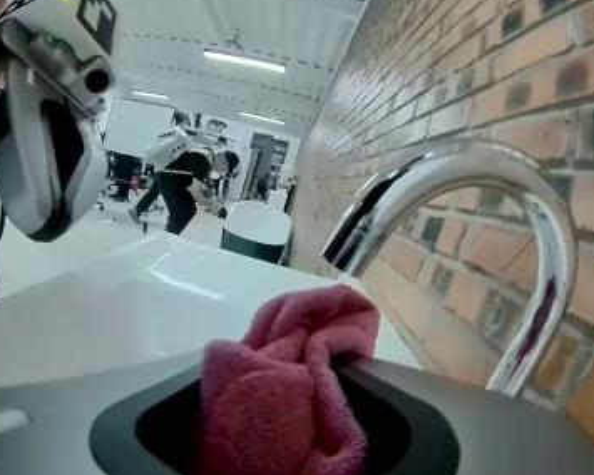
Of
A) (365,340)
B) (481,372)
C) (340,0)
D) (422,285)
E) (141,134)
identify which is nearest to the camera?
(365,340)

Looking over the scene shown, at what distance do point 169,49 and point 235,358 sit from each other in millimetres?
4848

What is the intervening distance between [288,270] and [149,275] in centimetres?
33.3

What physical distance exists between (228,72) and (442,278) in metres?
4.532

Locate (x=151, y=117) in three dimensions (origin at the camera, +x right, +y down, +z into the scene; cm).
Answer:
(-224.1, -185.7, 330.0)

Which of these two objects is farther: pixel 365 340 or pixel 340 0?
pixel 340 0

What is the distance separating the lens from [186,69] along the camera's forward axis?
359.5cm

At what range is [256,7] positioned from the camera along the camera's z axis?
7.459 ft

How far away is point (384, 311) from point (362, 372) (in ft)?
1.301

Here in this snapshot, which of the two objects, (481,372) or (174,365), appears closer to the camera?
(174,365)

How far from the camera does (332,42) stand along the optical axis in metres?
2.746

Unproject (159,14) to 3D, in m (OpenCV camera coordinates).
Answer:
(-1.848, -3.103, 2.459)

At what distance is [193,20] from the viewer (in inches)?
103.05

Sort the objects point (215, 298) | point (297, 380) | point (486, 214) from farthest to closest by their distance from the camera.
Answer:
1. point (215, 298)
2. point (486, 214)
3. point (297, 380)

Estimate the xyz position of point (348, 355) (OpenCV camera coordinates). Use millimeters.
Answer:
(21, 47, 96)

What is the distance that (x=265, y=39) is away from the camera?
9.685 ft

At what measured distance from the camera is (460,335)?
10.06 inches

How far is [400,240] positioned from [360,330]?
0.391m

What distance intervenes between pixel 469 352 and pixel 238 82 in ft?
15.441

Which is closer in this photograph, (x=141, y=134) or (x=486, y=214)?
(x=486, y=214)

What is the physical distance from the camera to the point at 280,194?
13.546 feet

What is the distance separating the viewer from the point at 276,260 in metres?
2.196

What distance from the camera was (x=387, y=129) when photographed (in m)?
0.651
